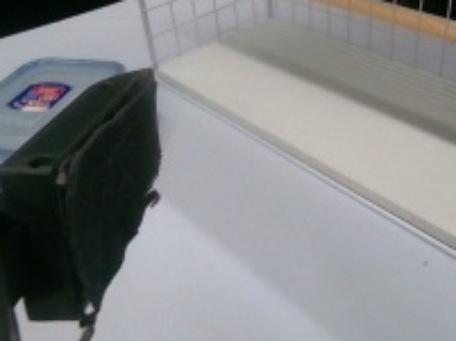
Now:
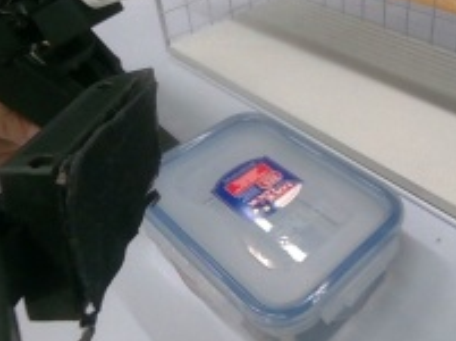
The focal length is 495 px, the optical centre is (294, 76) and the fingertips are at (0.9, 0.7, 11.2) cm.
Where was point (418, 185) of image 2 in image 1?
[403, 208]
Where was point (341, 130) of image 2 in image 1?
[327, 152]
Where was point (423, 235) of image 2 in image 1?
[407, 258]
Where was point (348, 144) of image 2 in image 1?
[334, 167]
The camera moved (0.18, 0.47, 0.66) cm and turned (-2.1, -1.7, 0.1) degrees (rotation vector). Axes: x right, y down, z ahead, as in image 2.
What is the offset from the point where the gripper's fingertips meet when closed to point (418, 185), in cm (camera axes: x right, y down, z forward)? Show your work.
Match in image 1: (403, 208)
Lens distortion: small
Without the rotation = (403, 208) rotated by (2.1, 1.7, -0.1) degrees = (418, 189)
Parallax in y = 189 - 185 = 4 px, too small to triangulate
Depth ≈ 29.3 cm
Right of the camera = (x - centre x) × depth / focal length = (418 - 294) × 29.3 / 495 = 7.3 cm
Down from the camera = (y - centre y) × depth / focal length = (185 - 76) × 29.3 / 495 = 6.5 cm
Offset = (right, down, depth) - fingertips = (7.3, 6.5, 29.3) - (0.9, 0.7, 11.2) = (6.4, 5.8, 18.1) cm
Would closing now pinch that exact spot? no
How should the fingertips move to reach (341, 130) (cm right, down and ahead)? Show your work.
Match in image 1: (327, 152)
Lens distortion: small
Without the rotation = (327, 152) rotated by (2.1, 1.7, -0.1) degrees = (342, 134)
Parallax in y = 134 - 130 = 4 px, too small to triangulate
Depth ≈ 34.0 cm
Right of the camera = (x - centre x) × depth / focal length = (341 - 294) × 34.0 / 495 = 3.2 cm
Down from the camera = (y - centre y) × depth / focal length = (130 - 76) × 34.0 / 495 = 3.7 cm
Offset = (right, down, depth) - fingertips = (3.2, 3.7, 34.0) - (0.9, 0.7, 11.2) = (2.3, 3.0, 22.8) cm
Would closing now pinch that exact spot? no
